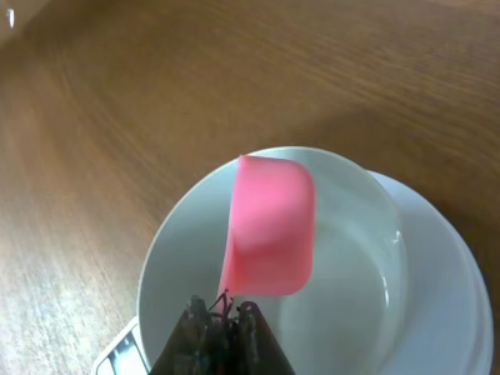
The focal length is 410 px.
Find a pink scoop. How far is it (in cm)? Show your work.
Pixel: (271, 218)
Edges: (263, 294), (281, 161)
Span in the image = √((281 - 263)² + (294 - 161)²) = 134 px
Real span ≈ 3.8 cm
Distance = focal length × real span / span in the image = 410 × 3.8 / 134 = 11.6 cm
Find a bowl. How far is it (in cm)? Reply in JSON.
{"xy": [335, 323], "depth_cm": 18.1}
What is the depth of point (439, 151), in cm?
24.8
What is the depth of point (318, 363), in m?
0.17
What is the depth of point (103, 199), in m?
0.38
